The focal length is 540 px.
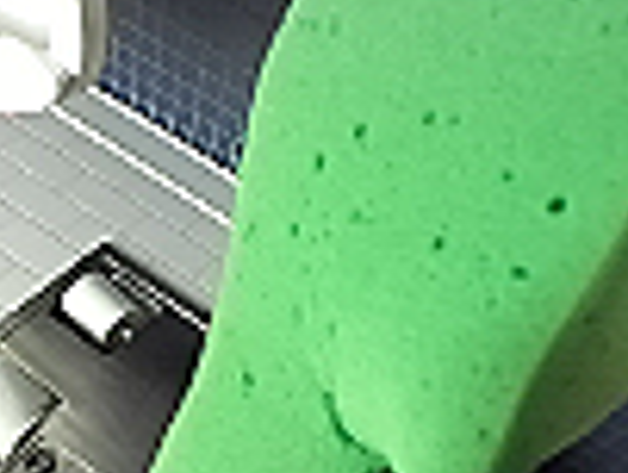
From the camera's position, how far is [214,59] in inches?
39.46

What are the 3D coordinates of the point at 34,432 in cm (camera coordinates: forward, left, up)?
(77.1, 39.5, -27.8)

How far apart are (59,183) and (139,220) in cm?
17.7

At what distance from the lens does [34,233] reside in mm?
990

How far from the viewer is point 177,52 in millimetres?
1042

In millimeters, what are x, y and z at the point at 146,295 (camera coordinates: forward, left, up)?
(944, 288, -102)

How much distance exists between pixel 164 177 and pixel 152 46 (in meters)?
0.251

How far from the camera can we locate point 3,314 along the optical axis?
2.908 feet

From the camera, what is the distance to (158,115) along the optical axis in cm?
116.0

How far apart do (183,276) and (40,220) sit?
284 millimetres

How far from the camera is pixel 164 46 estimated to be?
3.441 ft

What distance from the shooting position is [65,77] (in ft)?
2.009

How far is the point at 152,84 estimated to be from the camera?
112.1cm

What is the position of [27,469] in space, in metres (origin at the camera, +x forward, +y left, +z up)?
(0.742, 0.390, -0.319)

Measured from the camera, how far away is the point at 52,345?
0.857m

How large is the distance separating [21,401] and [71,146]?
56.5 cm

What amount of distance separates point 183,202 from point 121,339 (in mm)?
316
